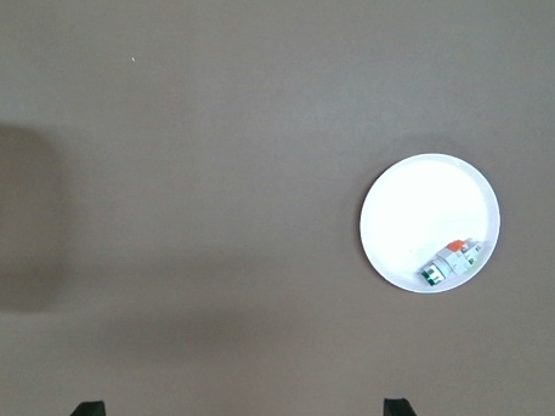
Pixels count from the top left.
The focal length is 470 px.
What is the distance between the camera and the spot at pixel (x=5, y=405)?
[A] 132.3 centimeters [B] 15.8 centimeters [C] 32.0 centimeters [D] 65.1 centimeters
D
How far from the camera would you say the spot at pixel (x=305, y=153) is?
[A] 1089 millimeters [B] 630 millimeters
B
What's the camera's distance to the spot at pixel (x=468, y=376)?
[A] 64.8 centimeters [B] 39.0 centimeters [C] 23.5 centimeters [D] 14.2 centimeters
A
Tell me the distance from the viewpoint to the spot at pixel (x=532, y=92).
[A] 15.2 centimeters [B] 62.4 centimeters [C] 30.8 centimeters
B
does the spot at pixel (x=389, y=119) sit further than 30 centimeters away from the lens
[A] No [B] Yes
B
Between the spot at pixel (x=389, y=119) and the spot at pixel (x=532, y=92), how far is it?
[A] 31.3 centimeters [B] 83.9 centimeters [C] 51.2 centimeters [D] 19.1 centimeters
D
